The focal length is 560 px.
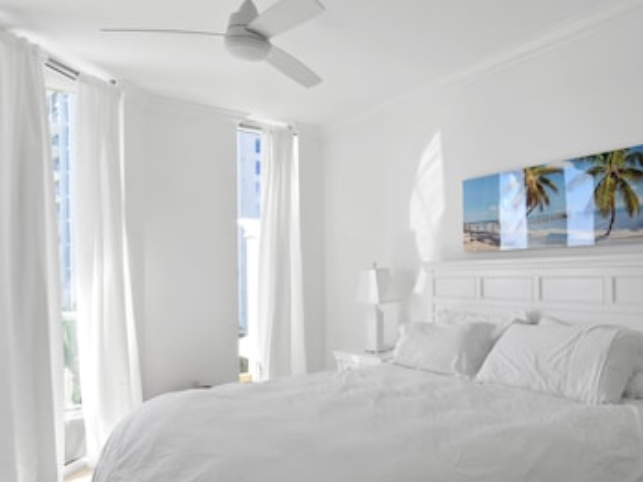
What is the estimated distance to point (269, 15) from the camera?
2.59 metres

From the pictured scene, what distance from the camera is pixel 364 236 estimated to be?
4996 millimetres

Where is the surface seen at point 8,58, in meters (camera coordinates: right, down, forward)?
(-1.71, -1.00, 3.54)

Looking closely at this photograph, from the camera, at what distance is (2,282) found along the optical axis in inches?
133

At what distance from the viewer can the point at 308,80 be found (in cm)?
315

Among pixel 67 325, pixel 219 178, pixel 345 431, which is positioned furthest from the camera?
pixel 219 178

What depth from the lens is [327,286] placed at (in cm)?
546

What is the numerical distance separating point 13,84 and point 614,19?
3380 millimetres

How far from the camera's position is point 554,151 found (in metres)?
3.30

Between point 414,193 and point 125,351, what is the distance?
2457 mm

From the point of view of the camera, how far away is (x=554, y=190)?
10.7ft

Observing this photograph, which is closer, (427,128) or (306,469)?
(306,469)

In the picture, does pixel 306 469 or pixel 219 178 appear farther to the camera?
pixel 219 178

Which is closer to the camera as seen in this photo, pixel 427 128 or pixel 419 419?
pixel 419 419

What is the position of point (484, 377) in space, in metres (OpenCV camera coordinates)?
(0.88, 0.73, 2.85)

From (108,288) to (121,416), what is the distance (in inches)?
36.2

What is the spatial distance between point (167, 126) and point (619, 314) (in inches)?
147

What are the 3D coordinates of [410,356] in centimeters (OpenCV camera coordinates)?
(56, 72, 338)

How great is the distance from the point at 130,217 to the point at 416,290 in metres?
2.25

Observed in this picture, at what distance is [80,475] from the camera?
157 inches

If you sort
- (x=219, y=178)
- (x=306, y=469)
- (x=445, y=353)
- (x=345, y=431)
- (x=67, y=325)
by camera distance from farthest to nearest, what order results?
(x=219, y=178)
(x=67, y=325)
(x=445, y=353)
(x=345, y=431)
(x=306, y=469)

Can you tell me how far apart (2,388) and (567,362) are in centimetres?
302

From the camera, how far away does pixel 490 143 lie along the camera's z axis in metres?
3.75
